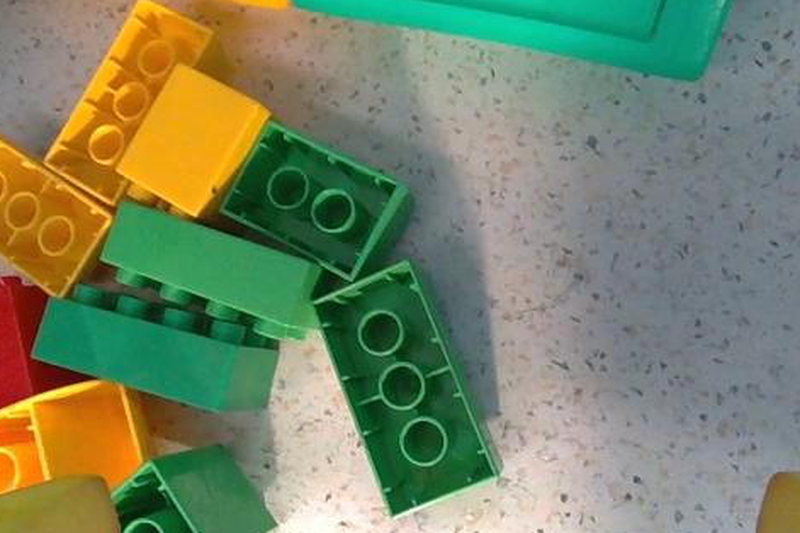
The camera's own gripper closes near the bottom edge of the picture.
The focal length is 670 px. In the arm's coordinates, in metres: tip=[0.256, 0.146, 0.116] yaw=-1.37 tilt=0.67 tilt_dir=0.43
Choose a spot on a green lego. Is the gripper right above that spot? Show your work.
Green lego: at (413, 408)
Spot straight below the gripper: (493, 454)
Gap right in the picture ≈ -0.021 m
Gap up in the picture ≈ 0.012 m
Picture right, in the arm's axes = (cos(yaw), sin(yaw)) = (cos(-1.37), sin(-1.37)) = (0.199, -0.980)
Picture up, in the arm's axes = (-sin(yaw), cos(yaw)) = (0.980, 0.199)
Move = gap right × picture right + gap up × picture up = -0.021 × (0.199, -0.980) + 0.012 × (0.980, 0.199) = (0.008, 0.023) m
Target = tip + move = (0.256, 0.146) + (0.008, 0.023) = (0.264, 0.169) m
Length of the move = √(0.008² + 0.023²) = 0.024 m
Lined up (within 0.02 m)? 0.024 ≥ 0.02, so no
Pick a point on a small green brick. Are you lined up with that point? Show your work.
Small green brick: at (243, 280)
Spot straight below the gripper: (493, 454)
Gap right in the picture ≈ -0.067 m
Gap up in the picture ≈ 0.048 m
Picture right, in the arm's axes = (cos(yaw), sin(yaw)) = (cos(-1.37), sin(-1.37)) = (0.199, -0.980)
Picture up, in the arm's axes = (-sin(yaw), cos(yaw)) = (0.980, 0.199)
Move = gap right × picture right + gap up × picture up = -0.067 × (0.199, -0.980) + 0.048 × (0.980, 0.199) = (0.034, 0.075) m
Target = tip + move = (0.256, 0.146) + (0.034, 0.075) = (0.290, 0.221) m
Length of the move = √(0.034² + 0.075²) = 0.082 m
Lined up (within 0.02 m)? 0.082 ≥ 0.02, so no
